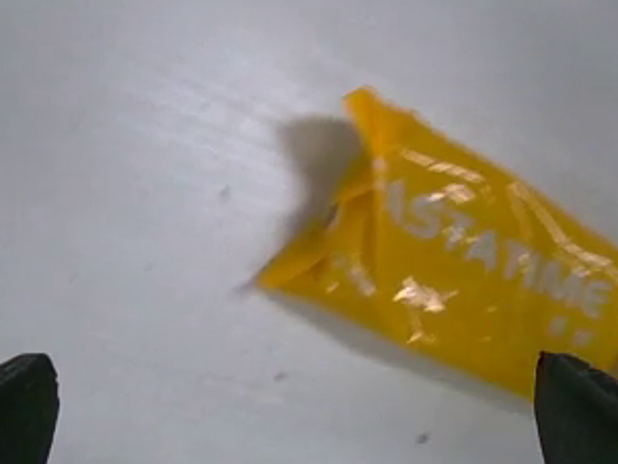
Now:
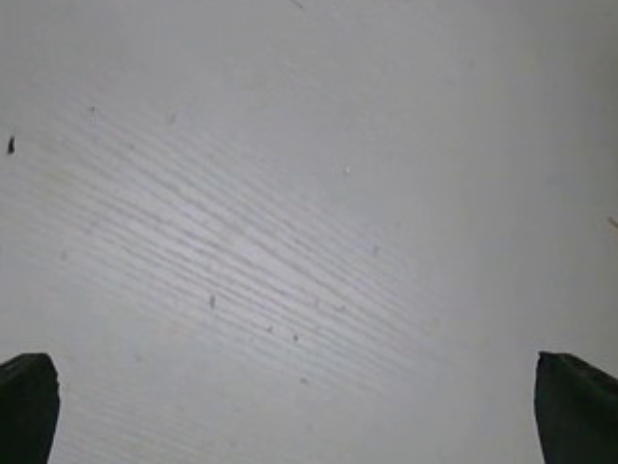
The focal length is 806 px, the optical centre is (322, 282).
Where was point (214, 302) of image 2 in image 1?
[228, 195]
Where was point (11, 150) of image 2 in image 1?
out of view
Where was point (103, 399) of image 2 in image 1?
[115, 316]
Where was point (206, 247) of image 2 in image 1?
[210, 133]
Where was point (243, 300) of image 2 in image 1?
[261, 189]
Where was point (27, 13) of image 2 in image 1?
out of view
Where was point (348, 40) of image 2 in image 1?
out of view
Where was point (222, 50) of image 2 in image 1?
out of view
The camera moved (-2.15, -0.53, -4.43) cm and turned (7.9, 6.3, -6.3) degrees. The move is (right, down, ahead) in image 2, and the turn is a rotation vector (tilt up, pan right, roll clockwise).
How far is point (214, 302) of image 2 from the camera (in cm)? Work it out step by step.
Match in image 1: (228, 195)
Lens distortion: small
With the camera's turn undone = (228, 195) rotated by (-7.9, -6.3, 6.3) degrees = (142, 291)
Shift in x = 142 - 214 = -72 px
Pixels from centre = 142 - 322 = -180 px
Depth = (focal length * move right - pixels from centre * move ahead) / shift = (806 * (-2.15) - (-180) * (-4.43)) / (-72) = (-1732.9 - 797.4) / (-72) = -2530.3 / (-72) = 35.1 cm
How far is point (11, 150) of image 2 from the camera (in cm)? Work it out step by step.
Match in image 1: out of view, so can't triangulate
Depth by eye: about 30.7 cm
